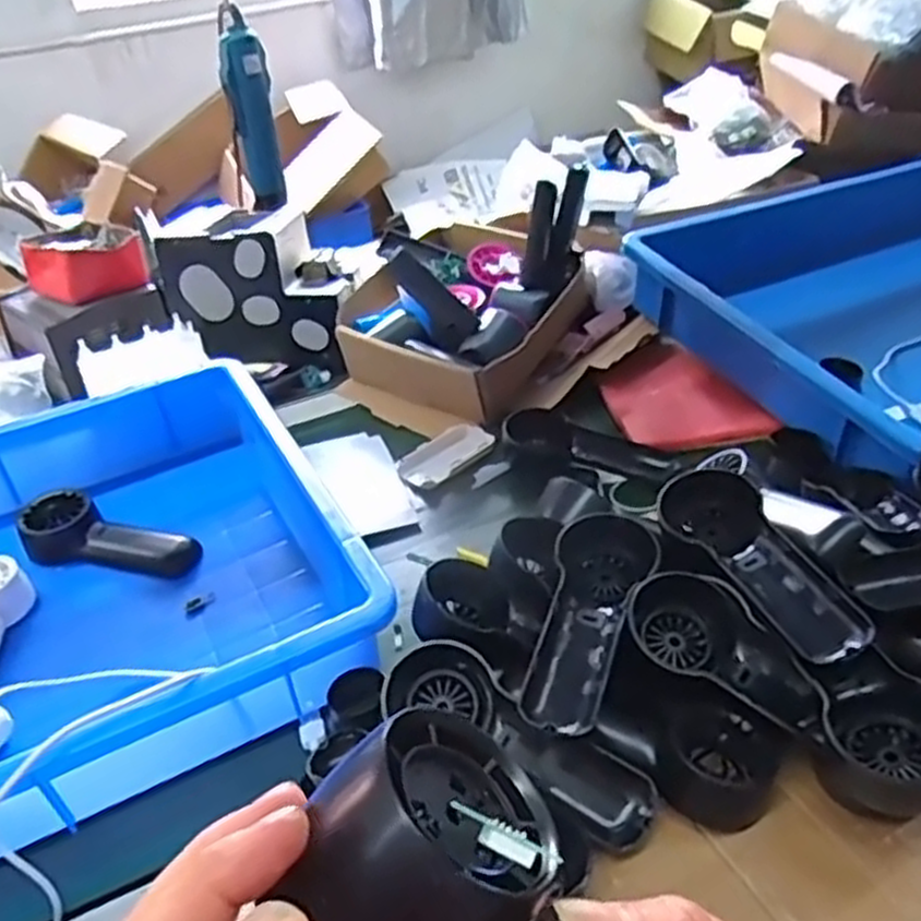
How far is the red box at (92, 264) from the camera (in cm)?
89.7
